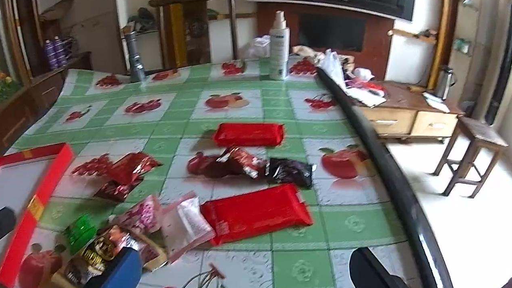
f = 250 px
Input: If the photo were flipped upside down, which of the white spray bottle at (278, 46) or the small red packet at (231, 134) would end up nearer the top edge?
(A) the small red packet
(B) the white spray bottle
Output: (A) the small red packet
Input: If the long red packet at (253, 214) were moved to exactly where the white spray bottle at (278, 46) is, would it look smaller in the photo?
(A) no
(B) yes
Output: (B) yes
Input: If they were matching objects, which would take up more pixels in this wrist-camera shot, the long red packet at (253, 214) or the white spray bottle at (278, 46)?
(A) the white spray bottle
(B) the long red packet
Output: (B) the long red packet
